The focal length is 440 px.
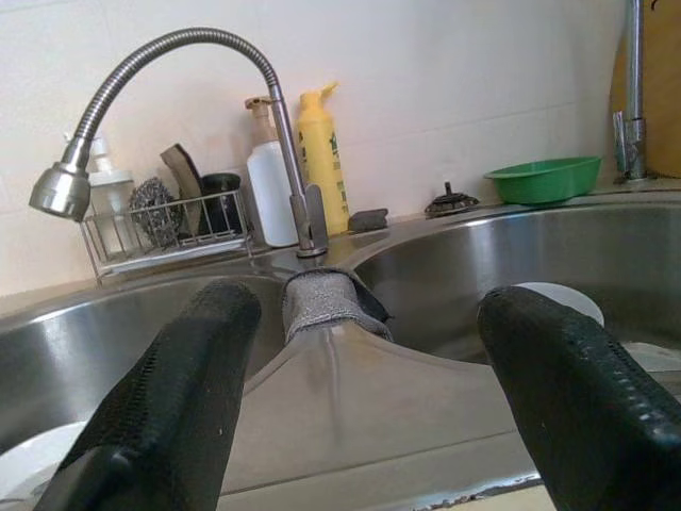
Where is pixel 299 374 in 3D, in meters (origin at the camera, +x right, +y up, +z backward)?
(-0.025, -0.067, -0.246)

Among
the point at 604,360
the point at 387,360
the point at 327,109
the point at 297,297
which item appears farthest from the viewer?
the point at 327,109

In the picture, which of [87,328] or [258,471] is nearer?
[258,471]

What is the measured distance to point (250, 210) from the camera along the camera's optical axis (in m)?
0.590

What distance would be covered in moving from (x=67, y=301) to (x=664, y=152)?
2.518ft

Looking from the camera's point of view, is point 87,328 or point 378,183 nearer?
point 87,328

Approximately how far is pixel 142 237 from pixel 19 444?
263mm

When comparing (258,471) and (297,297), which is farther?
(297,297)

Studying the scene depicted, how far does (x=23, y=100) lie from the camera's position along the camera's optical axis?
57.3 cm

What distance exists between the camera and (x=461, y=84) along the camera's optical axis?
61.3 centimetres

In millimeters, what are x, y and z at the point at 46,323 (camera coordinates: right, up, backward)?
(-341, -77, -494)

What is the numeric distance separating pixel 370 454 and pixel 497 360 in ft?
0.302

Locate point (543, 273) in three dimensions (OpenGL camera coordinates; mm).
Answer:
(245, -21, -528)

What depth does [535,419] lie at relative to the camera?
0.078m

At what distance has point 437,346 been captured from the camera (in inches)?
19.71

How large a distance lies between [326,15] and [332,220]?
0.273 meters

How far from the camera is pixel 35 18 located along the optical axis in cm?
55.6

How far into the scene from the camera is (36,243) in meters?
0.611

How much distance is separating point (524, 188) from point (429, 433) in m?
0.447

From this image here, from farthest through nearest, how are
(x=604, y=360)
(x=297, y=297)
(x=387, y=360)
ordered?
(x=297, y=297) → (x=387, y=360) → (x=604, y=360)

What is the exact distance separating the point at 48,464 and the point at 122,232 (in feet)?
0.914

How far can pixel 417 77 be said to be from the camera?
60.4cm

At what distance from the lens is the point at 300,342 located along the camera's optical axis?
0.292 m
